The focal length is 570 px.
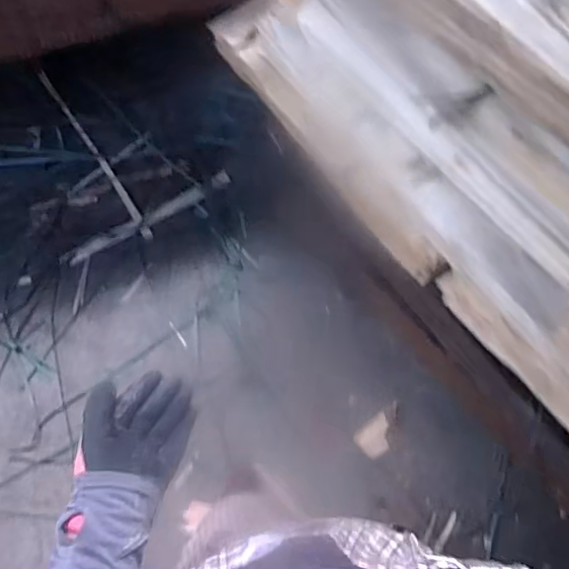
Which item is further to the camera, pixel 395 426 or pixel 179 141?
pixel 179 141

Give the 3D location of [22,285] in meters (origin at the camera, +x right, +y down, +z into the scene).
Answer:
(-0.664, 0.004, 1.440)

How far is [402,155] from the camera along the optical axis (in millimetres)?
927

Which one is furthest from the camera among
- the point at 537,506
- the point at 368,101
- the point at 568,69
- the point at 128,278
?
the point at 128,278

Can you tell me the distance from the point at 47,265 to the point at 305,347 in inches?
27.51

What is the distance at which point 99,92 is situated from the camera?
1608 millimetres

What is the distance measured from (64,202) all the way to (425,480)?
1176mm

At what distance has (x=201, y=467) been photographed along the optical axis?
4.262ft

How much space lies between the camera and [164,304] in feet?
4.79

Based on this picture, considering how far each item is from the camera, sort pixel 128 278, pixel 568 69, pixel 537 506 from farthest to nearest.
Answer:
pixel 128 278 > pixel 537 506 > pixel 568 69

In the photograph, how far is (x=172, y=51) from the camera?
1608 mm

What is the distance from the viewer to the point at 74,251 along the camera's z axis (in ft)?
4.91

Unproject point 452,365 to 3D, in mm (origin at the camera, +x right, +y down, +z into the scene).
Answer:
(378, 183, 1278)

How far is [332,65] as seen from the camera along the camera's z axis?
0.92m

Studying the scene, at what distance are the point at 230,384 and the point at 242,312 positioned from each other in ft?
0.61

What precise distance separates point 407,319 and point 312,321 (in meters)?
0.23

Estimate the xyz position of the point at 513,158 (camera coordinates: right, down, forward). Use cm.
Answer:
(29.7, -16.3, 73.8)

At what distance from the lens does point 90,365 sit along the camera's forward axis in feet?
4.50

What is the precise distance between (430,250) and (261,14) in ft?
1.79

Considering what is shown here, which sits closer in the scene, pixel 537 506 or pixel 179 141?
pixel 537 506

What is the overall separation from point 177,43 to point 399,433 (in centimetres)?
121.3

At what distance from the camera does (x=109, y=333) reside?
1414 millimetres

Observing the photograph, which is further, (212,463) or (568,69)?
(212,463)
